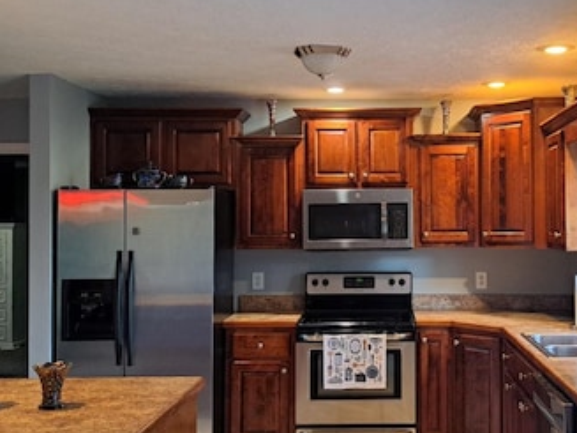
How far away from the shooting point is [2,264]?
502cm

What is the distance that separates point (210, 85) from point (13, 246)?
1.85 meters

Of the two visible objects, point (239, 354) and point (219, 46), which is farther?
point (239, 354)

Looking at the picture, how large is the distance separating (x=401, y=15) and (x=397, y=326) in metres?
2.10

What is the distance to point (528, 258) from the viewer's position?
15.0 feet

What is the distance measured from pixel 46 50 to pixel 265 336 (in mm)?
2012

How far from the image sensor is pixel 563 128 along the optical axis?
3518 millimetres

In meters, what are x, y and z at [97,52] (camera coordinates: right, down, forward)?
(-0.92, -0.81, 3.56)

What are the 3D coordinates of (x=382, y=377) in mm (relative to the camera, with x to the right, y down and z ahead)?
(580, 989, 4141)

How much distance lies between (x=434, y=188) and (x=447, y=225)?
260 mm

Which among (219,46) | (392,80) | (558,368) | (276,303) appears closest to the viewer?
(558,368)

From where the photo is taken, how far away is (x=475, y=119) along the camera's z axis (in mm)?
4420

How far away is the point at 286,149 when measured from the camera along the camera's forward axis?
15.1 ft

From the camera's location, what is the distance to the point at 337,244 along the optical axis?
4.42 m

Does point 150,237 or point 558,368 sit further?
point 150,237

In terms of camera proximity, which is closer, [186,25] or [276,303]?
[186,25]

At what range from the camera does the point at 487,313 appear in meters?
4.51

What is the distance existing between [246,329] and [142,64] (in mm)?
1677

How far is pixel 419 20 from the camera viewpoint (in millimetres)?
2798

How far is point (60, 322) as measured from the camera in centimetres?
422

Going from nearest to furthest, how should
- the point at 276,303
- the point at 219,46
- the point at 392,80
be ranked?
1. the point at 219,46
2. the point at 392,80
3. the point at 276,303

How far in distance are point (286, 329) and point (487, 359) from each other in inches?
49.2

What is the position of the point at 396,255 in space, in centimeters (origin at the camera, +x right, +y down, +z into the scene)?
(76, 27, 473)
